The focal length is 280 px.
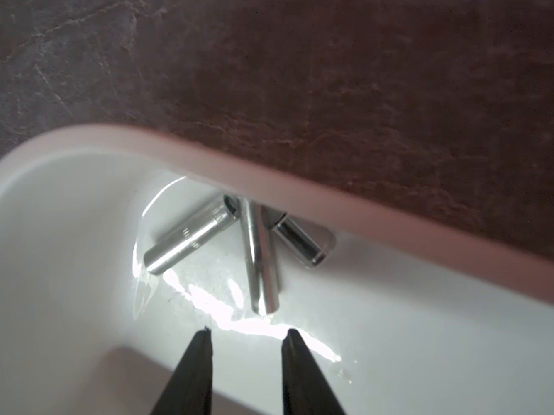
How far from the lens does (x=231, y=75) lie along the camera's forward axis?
0.365 ft

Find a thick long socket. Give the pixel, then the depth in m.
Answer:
(190, 237), 0.120 m

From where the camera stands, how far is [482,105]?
0.106m

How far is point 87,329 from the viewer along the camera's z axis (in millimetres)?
125

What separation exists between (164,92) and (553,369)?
0.185 meters

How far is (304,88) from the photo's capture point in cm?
11.0

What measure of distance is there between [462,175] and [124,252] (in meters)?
0.145

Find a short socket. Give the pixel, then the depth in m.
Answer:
[298,241], 0.115 m

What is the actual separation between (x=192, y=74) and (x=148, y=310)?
109 mm

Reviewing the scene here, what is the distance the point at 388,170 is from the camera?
11.4cm

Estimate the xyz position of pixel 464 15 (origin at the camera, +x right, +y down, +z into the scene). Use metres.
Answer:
(0.063, -0.061, 0.100)

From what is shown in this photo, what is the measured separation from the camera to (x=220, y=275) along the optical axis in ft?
0.423

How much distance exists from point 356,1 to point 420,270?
98mm

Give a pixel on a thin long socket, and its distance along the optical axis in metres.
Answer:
[261,263], 0.119 metres

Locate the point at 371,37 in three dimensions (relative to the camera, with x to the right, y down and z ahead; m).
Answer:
(0.034, -0.058, 0.104)

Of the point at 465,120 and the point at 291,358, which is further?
the point at 465,120

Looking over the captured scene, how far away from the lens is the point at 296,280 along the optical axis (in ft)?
0.412

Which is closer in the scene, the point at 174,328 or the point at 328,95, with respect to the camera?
the point at 328,95

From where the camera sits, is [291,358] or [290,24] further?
[290,24]

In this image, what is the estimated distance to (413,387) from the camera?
132mm
